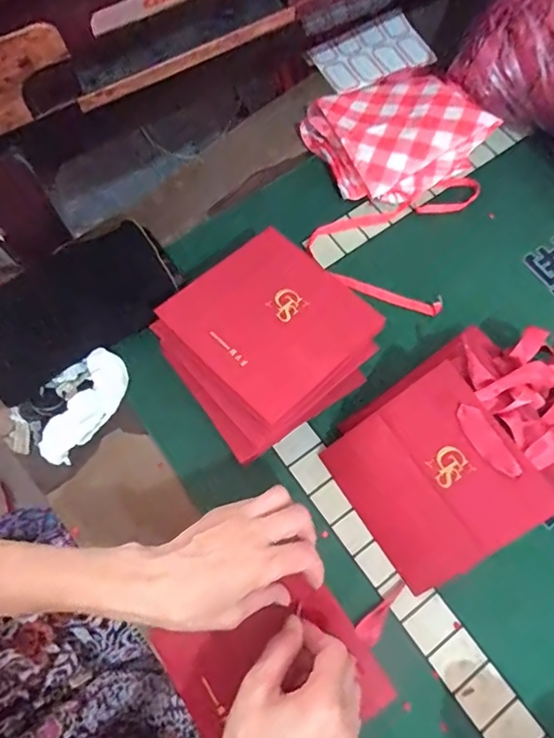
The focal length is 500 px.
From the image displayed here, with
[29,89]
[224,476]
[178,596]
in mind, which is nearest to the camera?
[178,596]

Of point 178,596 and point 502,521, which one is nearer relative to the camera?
point 178,596

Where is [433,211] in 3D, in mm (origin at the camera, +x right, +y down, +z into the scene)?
(167, -167, 537)

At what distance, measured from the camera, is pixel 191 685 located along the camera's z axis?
0.39m

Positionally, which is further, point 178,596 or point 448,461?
point 448,461

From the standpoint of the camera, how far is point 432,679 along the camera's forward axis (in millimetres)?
395

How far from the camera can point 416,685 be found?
0.39 metres

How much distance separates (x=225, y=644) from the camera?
1.314ft

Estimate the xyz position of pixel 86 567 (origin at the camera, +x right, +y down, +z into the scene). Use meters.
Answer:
(-0.127, 0.132, 0.335)

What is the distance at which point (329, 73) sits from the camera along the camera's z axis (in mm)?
611

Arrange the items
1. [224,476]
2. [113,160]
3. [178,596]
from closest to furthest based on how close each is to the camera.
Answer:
[178,596], [224,476], [113,160]

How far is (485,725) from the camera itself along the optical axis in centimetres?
38.4

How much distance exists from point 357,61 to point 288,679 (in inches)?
25.92

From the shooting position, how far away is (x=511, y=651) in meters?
0.42

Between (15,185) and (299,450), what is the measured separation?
0.36 meters

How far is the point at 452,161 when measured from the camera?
51.4 cm

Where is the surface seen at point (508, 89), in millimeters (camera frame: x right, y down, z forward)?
(237, -286, 516)

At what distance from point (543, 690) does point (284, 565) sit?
247 millimetres

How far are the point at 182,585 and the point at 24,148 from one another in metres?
0.39

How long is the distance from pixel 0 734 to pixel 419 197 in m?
0.59

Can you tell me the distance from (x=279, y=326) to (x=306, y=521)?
0.532 feet

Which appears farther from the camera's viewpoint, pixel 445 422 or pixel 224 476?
pixel 224 476

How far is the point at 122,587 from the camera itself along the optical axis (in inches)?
12.88
